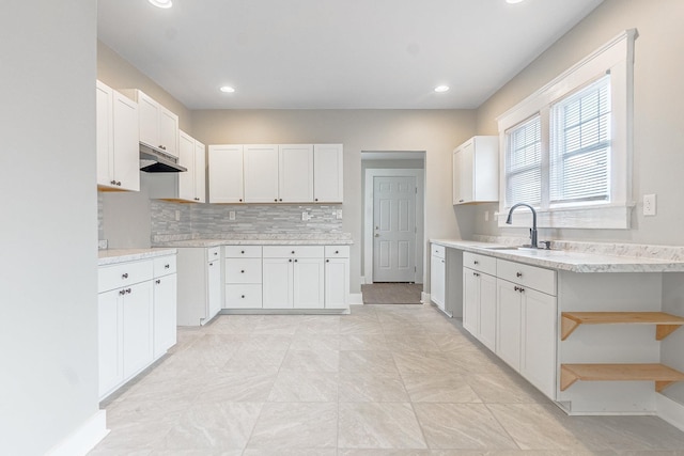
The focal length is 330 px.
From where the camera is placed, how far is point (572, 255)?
2164 mm

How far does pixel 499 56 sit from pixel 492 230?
6.19ft

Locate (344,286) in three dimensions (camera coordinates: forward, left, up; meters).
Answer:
(4.00, -0.03, -0.71)

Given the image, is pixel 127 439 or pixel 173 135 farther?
pixel 173 135

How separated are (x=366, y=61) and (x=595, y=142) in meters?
2.04

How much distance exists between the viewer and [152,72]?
3.38m

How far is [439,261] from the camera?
407 cm

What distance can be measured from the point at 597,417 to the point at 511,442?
2.06 feet

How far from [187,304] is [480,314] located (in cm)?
294

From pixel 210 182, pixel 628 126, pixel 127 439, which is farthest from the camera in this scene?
pixel 210 182

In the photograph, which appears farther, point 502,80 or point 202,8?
point 502,80

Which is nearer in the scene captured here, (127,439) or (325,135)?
(127,439)

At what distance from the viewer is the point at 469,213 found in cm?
453

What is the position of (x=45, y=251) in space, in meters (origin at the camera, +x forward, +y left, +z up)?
(1.42, 1.27, -0.10)

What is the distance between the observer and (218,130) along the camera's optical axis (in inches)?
177

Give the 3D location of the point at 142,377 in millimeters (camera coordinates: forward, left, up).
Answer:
(2363, 1428, -1072)

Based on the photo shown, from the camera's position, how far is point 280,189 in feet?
14.0

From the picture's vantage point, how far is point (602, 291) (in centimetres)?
184

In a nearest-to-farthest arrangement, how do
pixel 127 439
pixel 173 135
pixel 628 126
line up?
1. pixel 127 439
2. pixel 628 126
3. pixel 173 135

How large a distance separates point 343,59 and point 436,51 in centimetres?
86

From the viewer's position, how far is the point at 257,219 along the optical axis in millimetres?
4551

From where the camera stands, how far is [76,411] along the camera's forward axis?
1566 mm

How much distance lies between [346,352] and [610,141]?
248 cm
